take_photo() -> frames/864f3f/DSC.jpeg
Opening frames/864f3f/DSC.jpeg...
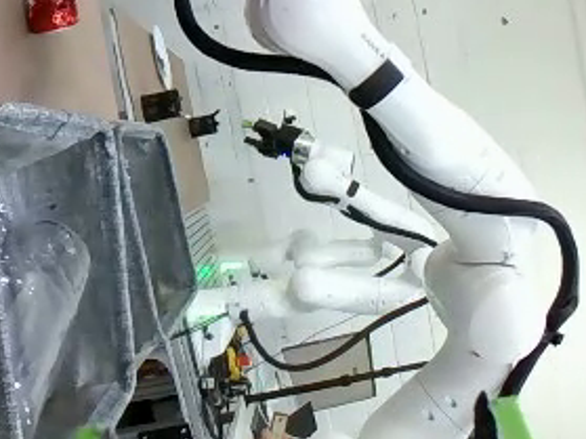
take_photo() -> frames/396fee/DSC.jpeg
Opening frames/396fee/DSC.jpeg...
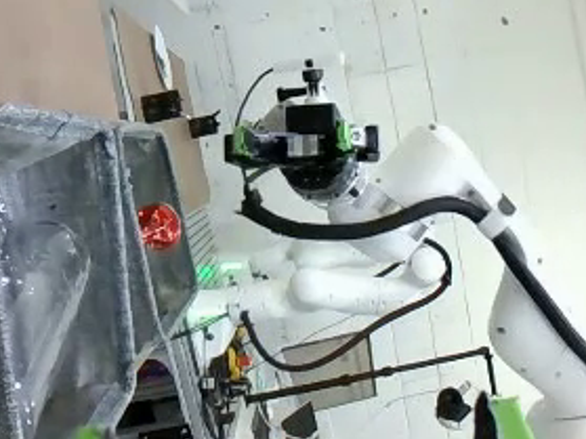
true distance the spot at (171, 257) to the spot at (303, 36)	2.52 metres
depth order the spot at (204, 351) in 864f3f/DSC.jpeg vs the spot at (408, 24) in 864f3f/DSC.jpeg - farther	The spot at (408, 24) in 864f3f/DSC.jpeg
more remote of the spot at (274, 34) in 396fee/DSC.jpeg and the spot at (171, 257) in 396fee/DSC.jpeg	The spot at (274, 34) in 396fee/DSC.jpeg
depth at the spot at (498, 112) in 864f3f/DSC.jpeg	3.42 metres
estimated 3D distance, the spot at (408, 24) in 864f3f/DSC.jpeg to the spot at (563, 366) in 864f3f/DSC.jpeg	1.81 metres
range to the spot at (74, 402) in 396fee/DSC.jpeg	0.55 metres
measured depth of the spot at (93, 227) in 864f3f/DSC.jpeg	0.60 metres
